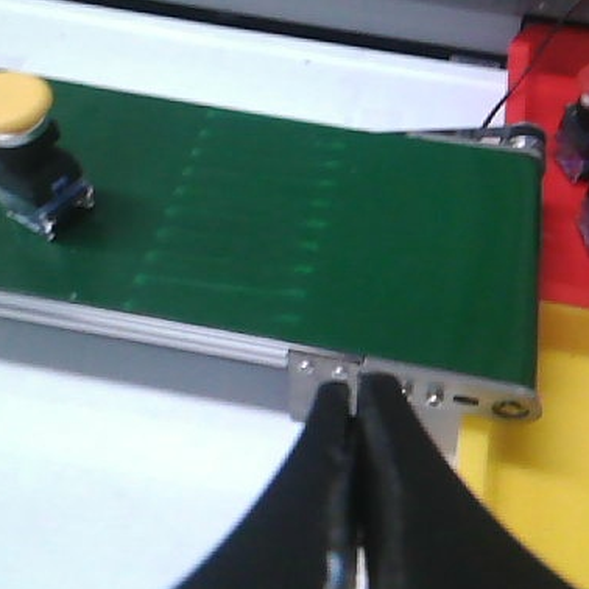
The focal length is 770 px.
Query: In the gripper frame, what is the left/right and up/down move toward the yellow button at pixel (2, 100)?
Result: 15.4 cm left, 0.7 cm up
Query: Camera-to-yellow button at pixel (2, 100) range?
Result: ~33.1 cm
